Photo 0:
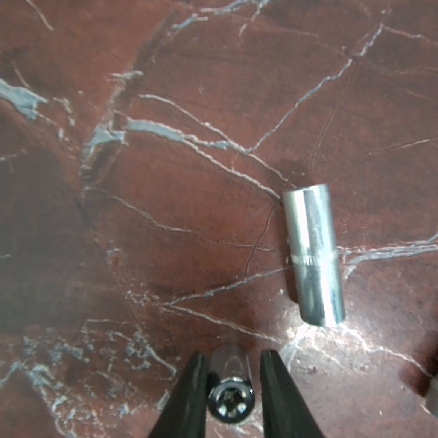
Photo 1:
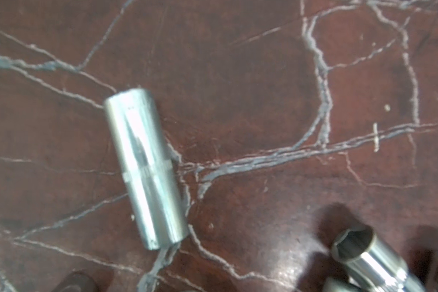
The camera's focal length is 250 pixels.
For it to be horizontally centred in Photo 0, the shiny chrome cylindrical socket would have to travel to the left.
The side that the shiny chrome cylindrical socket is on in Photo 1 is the left.
